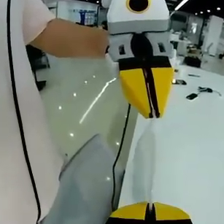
please estimate depth for the surface at <42, 92> 296.1 centimeters
please estimate depth for the surface at <138, 74> 16.6 centimeters
please estimate depth for the surface at <39, 77> 365.0 centimeters
please estimate depth for the surface at <165, 55> 17.2 centimeters
please estimate depth for the surface at <121, 113> 234.9 centimeters
please estimate depth for the surface at <34, 156> 21.2 centimeters
Roughly how far is the surface at <39, 77> from the surface at <138, 74> in the actual scene? 408.1 centimeters
Estimate the real-world distance between the surface at <121, 113> and the surface at <165, 55>. 218.1 centimeters
